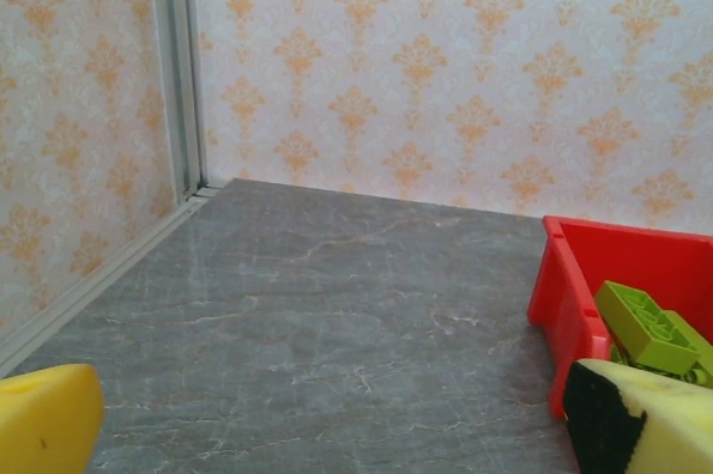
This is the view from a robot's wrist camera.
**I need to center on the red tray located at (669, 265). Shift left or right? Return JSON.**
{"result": "right"}

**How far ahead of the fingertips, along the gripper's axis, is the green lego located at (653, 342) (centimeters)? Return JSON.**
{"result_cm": 15}

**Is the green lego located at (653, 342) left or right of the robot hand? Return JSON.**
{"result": "right"}

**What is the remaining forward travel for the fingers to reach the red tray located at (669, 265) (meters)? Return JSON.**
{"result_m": 0.23}

